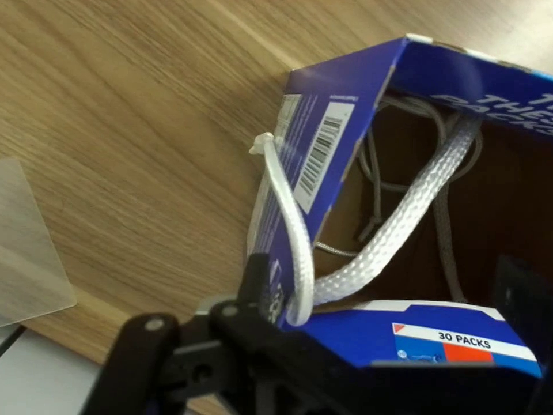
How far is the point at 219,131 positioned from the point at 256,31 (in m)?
0.086

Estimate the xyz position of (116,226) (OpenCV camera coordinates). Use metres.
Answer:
(-0.135, 0.016, 0.368)

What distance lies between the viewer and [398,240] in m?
0.202

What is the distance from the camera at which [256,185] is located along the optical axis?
37.4 cm

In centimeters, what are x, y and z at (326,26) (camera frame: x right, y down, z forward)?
(4.2, -15.0, 34.9)

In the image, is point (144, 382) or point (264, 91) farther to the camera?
point (264, 91)

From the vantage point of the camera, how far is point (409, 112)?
14.28 inches

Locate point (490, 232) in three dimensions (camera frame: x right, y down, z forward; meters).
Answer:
(0.211, 0.025, 0.403)

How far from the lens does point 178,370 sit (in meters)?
0.111

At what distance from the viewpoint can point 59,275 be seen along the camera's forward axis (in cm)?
37.2

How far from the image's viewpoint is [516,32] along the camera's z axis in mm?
362

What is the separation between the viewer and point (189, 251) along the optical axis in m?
0.380

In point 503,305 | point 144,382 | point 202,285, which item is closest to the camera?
point 144,382

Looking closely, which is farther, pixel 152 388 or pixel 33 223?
pixel 33 223

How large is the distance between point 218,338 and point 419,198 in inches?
5.29

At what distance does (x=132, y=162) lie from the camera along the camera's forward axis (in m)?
0.358

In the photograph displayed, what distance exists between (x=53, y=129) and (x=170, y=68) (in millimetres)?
104

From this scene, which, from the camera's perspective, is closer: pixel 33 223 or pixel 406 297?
pixel 33 223

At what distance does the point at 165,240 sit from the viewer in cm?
37.5

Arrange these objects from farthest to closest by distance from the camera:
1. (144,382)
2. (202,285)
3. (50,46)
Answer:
(202,285) > (50,46) > (144,382)

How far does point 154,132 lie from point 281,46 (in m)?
0.126

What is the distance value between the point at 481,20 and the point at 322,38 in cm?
14.1

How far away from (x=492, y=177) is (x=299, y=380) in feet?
1.226
